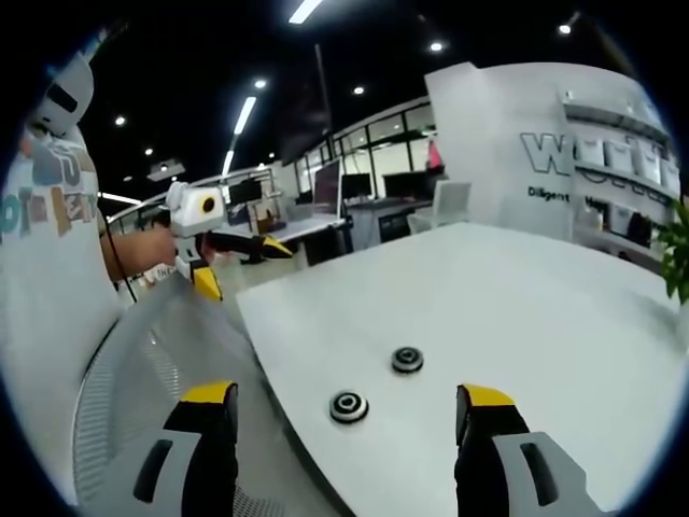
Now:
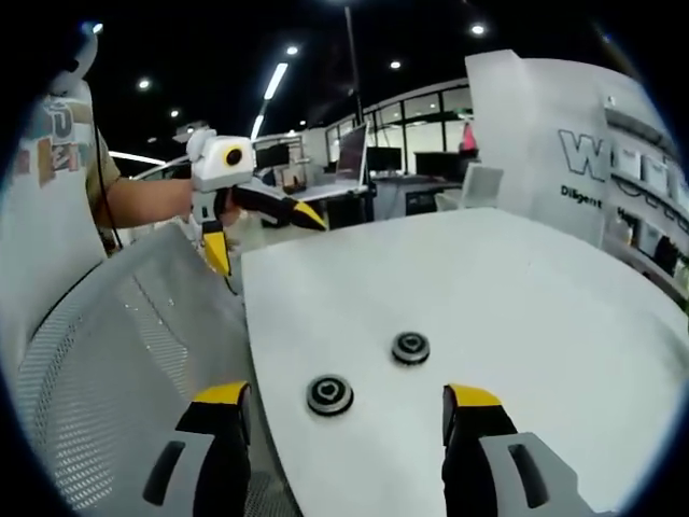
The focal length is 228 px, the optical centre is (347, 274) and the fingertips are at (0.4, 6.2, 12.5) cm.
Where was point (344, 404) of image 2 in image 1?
[362, 412]
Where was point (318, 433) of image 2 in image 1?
[344, 438]
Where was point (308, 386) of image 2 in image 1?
[330, 401]
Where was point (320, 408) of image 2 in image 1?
[342, 417]
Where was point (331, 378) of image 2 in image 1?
[348, 393]
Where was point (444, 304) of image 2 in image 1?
[430, 319]
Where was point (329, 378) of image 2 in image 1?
[347, 393]
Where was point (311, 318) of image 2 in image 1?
[316, 346]
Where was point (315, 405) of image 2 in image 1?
[338, 415]
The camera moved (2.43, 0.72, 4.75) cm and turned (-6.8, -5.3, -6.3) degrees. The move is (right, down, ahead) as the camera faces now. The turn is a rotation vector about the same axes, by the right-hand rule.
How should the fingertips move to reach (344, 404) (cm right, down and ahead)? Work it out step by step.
In image 1: (362, 412)
Lens distortion: large, but it mostly cancels out here
Without the rotation = (362, 412) rotated by (6.8, 5.3, 6.3) degrees = (369, 380)
Disparity in x = 369 - 344 = 25 px
Pixels from centre = 369 - 347 = 22 px
Depth = (focal length · move right - pixels from centre · move ahead) / disparity = (228 · 2.43 - 22 · 4.75) / 25 = (554.04 - 104.5) / 25 = 449.54 / 25 = 18.0 cm
Right of the camera ≈ -0.2 cm
Down from the camera ≈ 11.6 cm
Offset = (right, down, depth) - fingertips = (-0.2, 11.6, 18.0) - (0.4, 6.2, 12.5) = (-0.6, 5.4, 5.5) cm
Is that point where the fingertips would close? no
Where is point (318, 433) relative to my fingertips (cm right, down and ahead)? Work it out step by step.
In image 1: (344, 438)
Lens distortion: too large to triangulate
Depth ≈ 16.5 cm
Right of the camera ≈ -2.6 cm
Down from the camera ≈ 14.1 cm
Offset = (right, down, depth) - fingertips = (-2.6, 14.1, 16.5) - (0.4, 6.2, 12.5) = (-3.0, 7.9, 4.0) cm
Is that point where the fingertips would close? no
